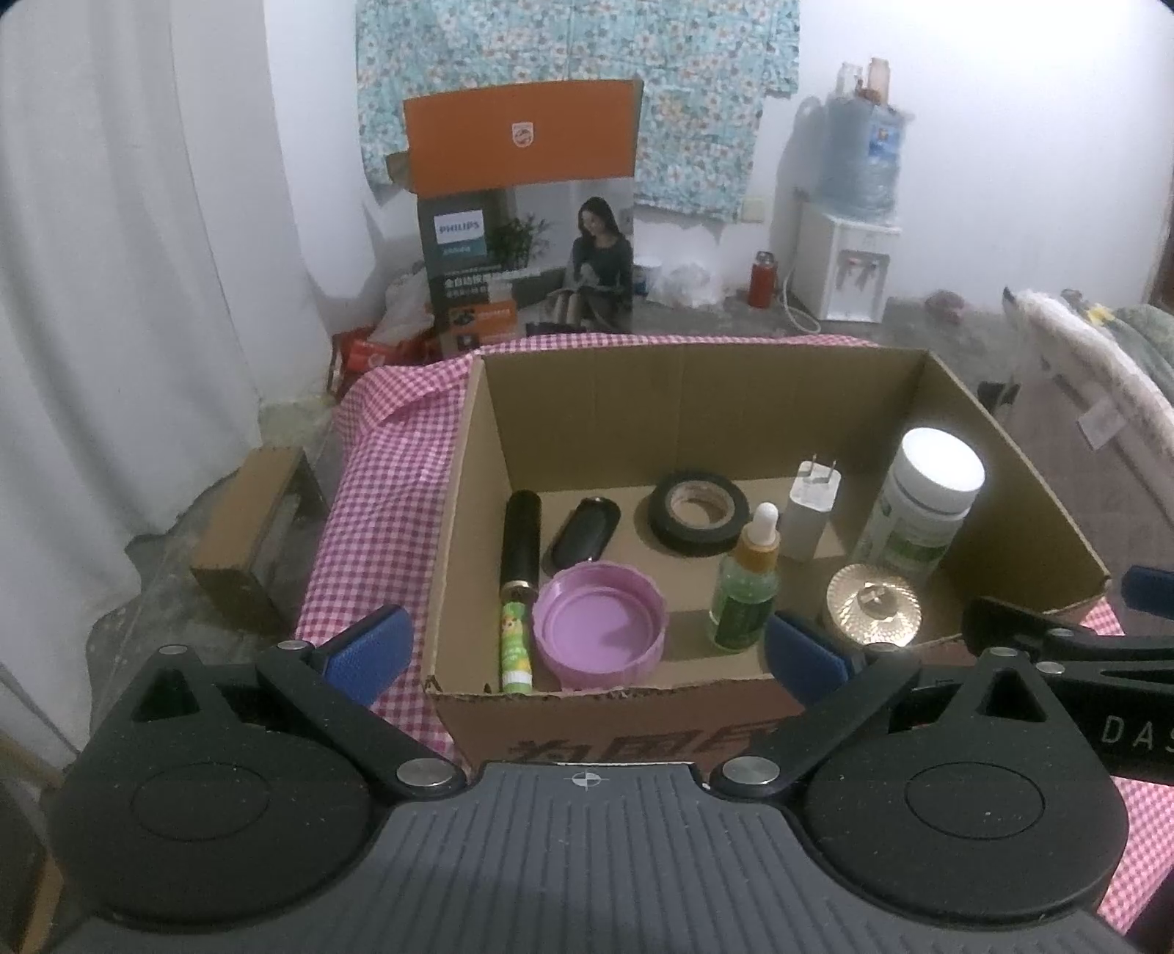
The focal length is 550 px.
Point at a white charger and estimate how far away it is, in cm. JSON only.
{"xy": [809, 511], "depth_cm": 30.2}
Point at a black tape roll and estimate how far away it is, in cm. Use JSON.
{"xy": [699, 512], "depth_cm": 35.8}
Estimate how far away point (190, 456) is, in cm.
101.0
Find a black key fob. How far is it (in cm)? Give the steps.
Position in the image: (582, 534)
Opposite edges: (561, 526), (603, 553)
Apparent size = √((603 - 561)² + (553 - 526)²) = 50 px
Actual size ≈ 3.1 cm
Distance = focal length × actual size / apparent size = 550 × 3.1 / 50 = 34.1 cm
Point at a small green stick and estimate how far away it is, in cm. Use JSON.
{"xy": [516, 650], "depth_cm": 27.1}
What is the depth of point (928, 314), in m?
1.705
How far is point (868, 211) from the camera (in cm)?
137.5
